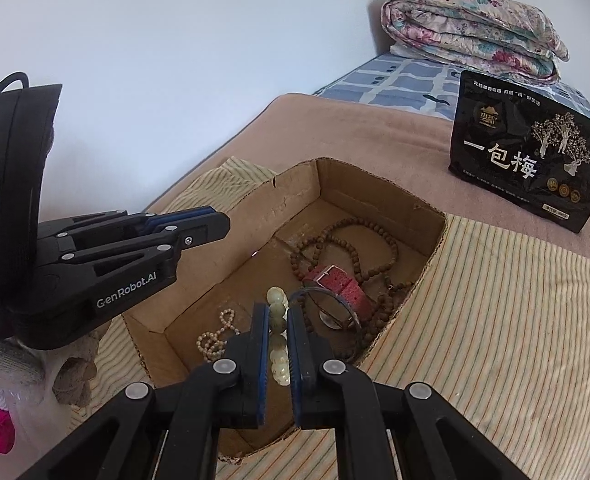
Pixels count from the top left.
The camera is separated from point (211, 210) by 191 millimeters.
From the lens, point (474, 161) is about 313 millimeters away.
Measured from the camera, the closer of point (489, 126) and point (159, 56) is point (489, 126).
